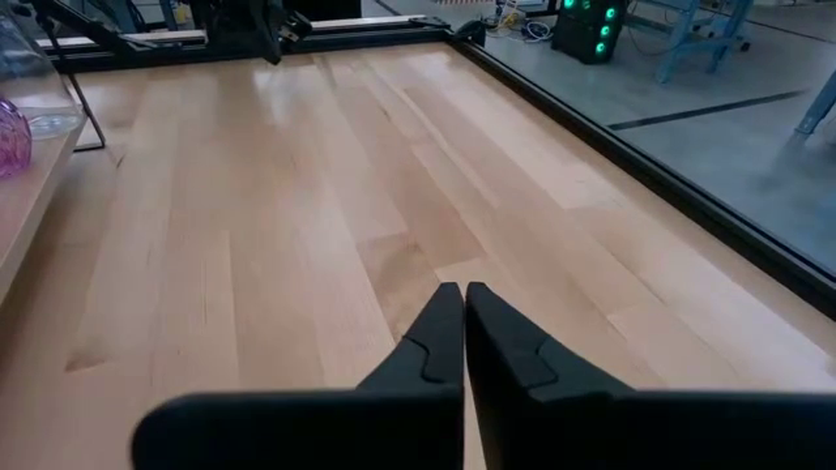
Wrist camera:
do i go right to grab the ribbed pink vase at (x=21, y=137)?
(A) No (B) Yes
A
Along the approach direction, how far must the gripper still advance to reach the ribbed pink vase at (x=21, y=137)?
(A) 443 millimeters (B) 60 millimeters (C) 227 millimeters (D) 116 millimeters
C
